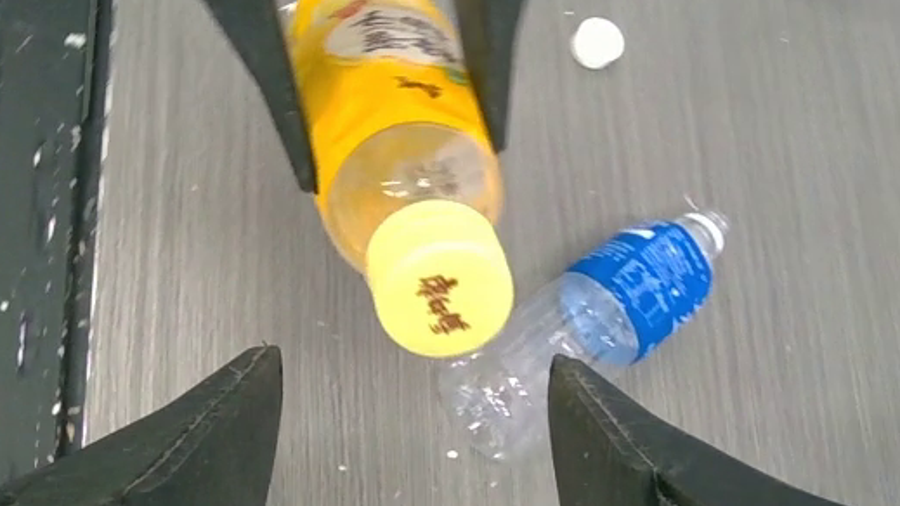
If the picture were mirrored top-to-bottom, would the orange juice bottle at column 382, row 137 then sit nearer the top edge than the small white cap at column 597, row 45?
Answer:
yes
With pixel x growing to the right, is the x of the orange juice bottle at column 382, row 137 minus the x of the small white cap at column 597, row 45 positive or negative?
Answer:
negative
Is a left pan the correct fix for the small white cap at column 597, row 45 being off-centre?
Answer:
no
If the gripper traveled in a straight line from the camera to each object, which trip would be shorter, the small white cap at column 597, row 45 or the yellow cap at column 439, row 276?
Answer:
the yellow cap
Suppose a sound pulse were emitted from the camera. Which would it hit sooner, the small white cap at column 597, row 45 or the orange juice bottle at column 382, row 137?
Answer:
the orange juice bottle
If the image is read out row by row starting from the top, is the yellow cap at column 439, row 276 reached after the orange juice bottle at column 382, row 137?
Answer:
yes
